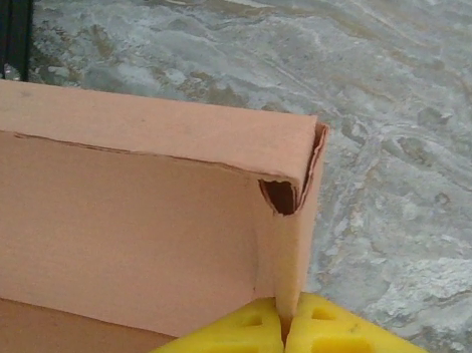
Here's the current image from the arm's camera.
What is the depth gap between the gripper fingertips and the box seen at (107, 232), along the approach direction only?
49mm
